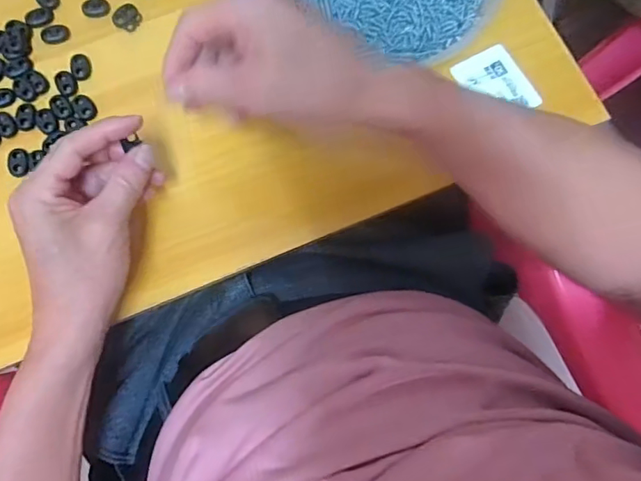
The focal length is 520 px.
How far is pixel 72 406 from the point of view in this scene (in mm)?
289

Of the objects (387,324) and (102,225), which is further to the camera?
(387,324)

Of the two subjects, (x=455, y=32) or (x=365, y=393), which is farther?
(x=455, y=32)

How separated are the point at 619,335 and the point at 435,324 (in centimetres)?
12.9

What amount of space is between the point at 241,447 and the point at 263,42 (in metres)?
0.225

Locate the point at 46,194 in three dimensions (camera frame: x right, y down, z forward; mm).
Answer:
(-158, -26, 279)

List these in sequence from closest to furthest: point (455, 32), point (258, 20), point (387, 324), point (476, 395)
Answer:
point (258, 20) → point (476, 395) → point (387, 324) → point (455, 32)

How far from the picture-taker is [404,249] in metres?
0.420

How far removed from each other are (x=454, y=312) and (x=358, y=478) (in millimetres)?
168

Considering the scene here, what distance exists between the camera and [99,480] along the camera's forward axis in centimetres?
36.3

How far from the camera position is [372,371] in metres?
0.308

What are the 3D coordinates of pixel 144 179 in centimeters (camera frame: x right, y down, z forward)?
(-11.2, -3.9, 31.6)

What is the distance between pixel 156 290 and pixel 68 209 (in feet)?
0.310

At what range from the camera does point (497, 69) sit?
432 millimetres

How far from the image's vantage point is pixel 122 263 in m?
0.303

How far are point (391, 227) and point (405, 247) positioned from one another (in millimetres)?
20

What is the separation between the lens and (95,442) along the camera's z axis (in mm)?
369

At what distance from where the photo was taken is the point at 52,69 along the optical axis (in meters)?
0.376

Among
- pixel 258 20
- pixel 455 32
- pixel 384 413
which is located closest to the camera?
pixel 258 20

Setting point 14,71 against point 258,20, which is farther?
point 14,71

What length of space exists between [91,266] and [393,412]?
7.39 inches

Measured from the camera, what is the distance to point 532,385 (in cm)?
34.7

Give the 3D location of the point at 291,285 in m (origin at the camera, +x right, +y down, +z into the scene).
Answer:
(-0.023, 0.035, 0.401)
